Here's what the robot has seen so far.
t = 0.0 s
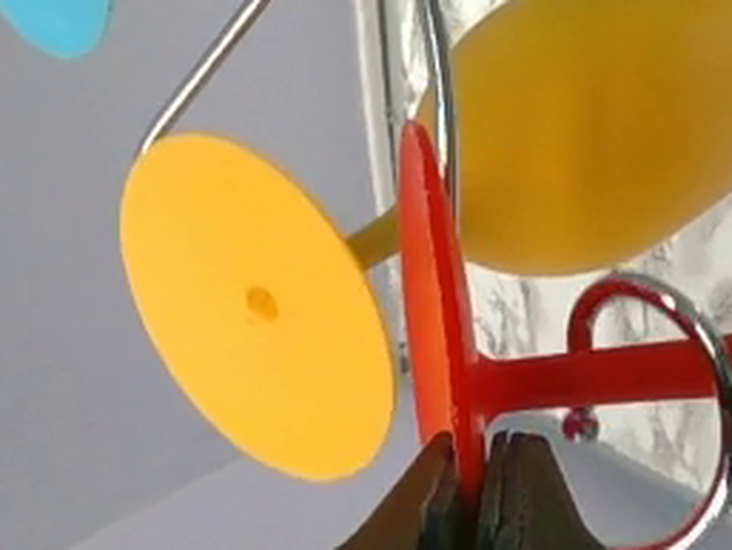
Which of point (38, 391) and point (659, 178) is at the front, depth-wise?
point (659, 178)
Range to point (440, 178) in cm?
15.5 cm
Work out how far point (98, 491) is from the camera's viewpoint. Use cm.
72.4 cm
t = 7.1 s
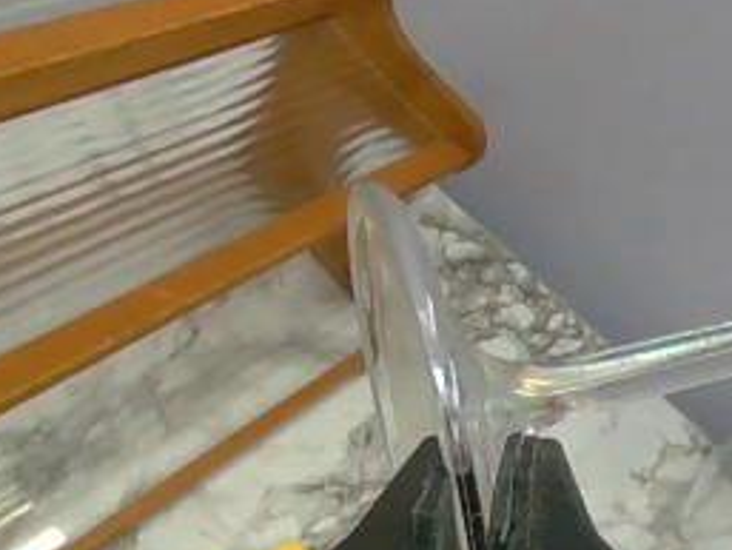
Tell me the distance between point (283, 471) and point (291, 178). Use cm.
20.2 cm
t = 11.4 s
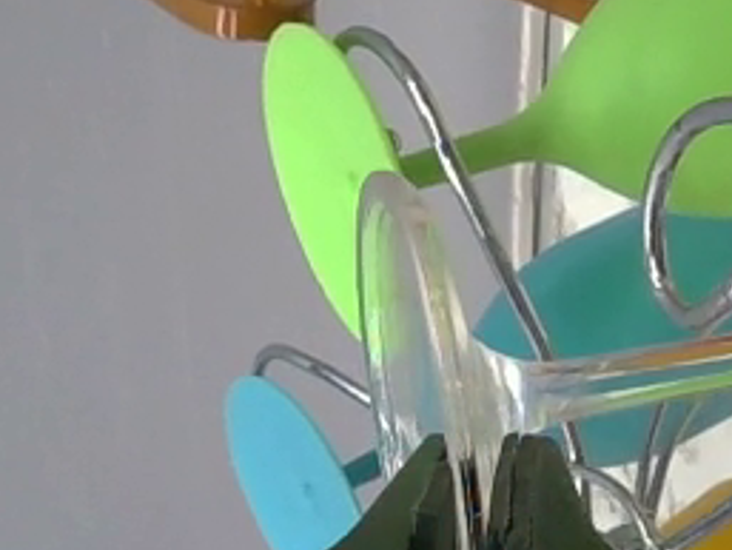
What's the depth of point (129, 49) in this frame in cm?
60.7 cm
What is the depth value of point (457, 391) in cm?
15.6 cm
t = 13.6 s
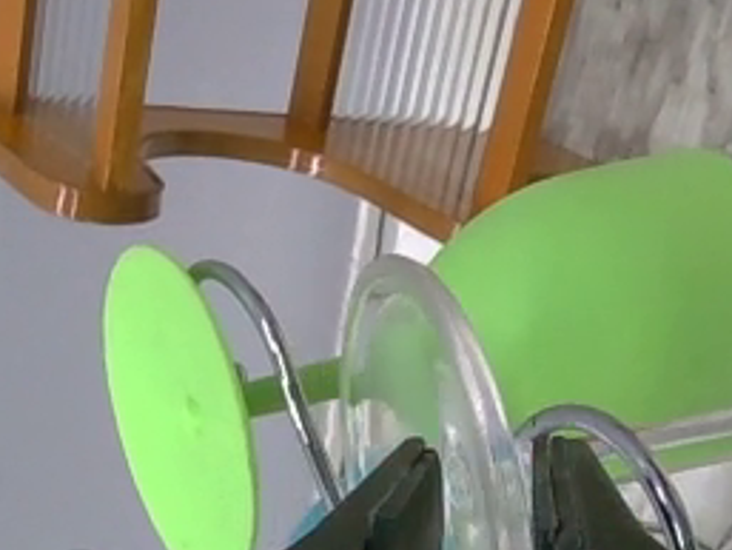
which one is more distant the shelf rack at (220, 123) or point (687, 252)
the shelf rack at (220, 123)
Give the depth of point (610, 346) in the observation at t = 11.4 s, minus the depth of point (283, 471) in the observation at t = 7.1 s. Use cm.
-34.1 cm
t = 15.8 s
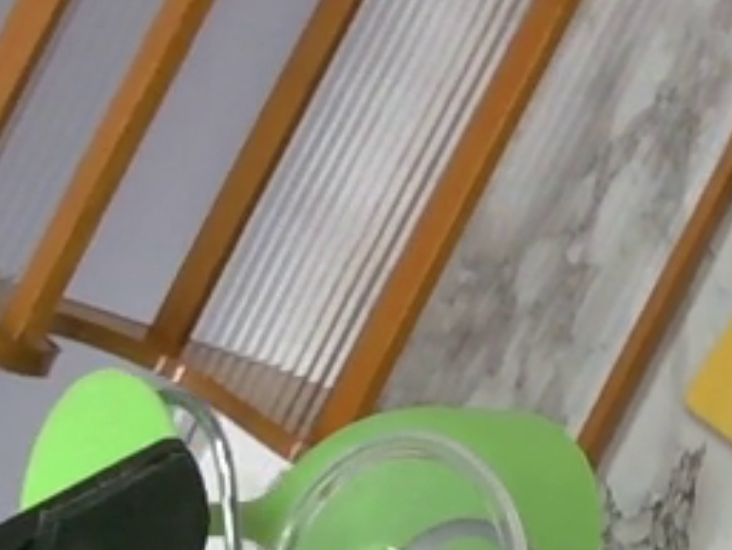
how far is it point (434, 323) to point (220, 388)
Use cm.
18.7 cm
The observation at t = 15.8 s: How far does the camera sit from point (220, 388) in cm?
52.0 cm
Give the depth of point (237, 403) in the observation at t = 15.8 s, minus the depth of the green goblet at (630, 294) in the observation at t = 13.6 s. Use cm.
24.4 cm
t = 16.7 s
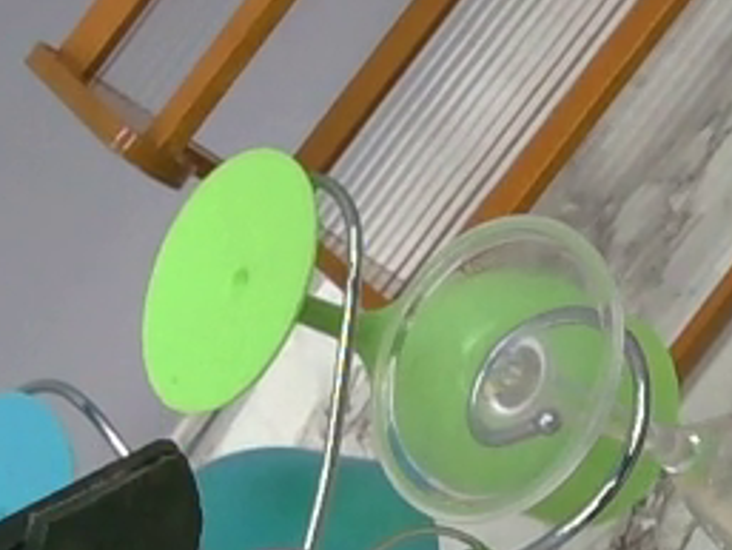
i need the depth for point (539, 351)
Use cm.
24.4 cm
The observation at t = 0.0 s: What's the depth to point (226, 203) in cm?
21.9 cm
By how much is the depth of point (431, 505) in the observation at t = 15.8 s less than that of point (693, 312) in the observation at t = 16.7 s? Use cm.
36.6 cm
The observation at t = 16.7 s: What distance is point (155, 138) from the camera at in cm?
43.9 cm
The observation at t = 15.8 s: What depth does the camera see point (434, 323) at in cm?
67.3 cm
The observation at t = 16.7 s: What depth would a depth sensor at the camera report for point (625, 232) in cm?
64.7 cm
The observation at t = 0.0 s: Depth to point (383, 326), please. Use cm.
19.9 cm
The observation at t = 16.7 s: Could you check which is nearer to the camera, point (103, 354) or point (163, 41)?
point (163, 41)
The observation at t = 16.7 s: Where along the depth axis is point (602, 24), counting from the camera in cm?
71.3 cm
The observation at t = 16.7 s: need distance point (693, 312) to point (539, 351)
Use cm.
38.4 cm
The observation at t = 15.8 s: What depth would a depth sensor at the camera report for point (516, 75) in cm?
48.6 cm
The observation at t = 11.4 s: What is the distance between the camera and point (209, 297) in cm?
67.6 cm
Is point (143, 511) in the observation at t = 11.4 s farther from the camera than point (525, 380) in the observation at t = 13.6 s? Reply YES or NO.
YES
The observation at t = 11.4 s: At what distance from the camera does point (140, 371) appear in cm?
66.7 cm
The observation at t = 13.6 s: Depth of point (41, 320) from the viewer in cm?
64.2 cm
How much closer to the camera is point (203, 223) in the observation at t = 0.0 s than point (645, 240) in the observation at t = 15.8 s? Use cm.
37.4 cm
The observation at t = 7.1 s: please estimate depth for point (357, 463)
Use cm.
69.4 cm
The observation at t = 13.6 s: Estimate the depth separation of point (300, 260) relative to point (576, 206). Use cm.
45.2 cm
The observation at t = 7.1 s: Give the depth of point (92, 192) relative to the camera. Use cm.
74.0 cm
